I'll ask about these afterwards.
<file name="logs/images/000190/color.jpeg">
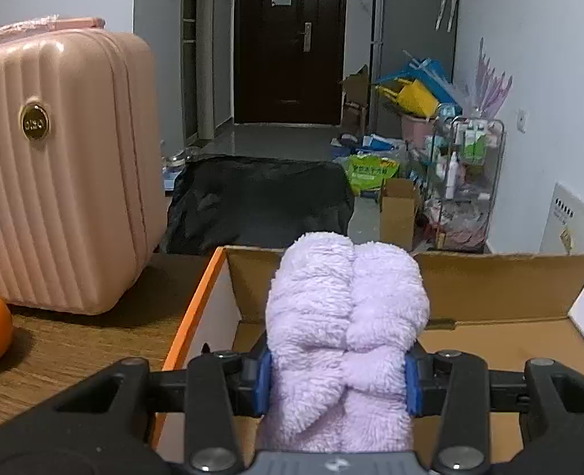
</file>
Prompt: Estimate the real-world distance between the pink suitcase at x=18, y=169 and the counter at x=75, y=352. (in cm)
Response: roughly 15 centimeters

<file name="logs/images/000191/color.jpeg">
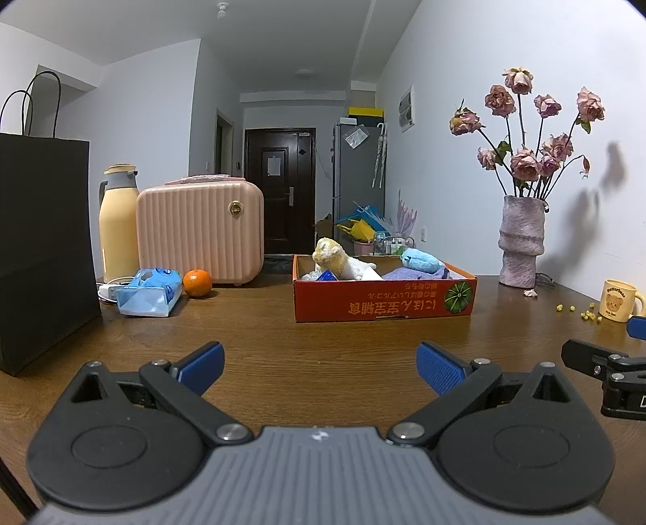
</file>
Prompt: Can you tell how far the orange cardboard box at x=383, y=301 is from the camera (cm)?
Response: roughly 49 centimeters

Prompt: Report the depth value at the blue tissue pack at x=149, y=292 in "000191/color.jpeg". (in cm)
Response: roughly 47 centimeters

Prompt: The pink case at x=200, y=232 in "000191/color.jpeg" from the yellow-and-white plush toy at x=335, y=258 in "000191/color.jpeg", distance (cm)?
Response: roughly 32 centimeters

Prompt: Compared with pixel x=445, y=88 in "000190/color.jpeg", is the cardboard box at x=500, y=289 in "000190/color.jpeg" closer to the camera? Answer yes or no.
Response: yes

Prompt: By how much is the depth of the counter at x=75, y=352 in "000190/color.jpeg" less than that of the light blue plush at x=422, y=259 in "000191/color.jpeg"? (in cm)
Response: 24 centimeters

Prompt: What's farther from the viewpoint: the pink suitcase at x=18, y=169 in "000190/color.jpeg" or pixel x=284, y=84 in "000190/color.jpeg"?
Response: pixel x=284, y=84 in "000190/color.jpeg"

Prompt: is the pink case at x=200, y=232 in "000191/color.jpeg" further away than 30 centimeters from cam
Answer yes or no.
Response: yes

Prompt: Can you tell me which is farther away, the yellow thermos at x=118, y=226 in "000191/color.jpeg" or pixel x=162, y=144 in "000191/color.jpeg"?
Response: pixel x=162, y=144 in "000191/color.jpeg"

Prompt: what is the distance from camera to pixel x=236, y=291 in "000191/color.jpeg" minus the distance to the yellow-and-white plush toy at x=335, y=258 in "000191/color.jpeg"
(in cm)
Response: roughly 9 centimeters

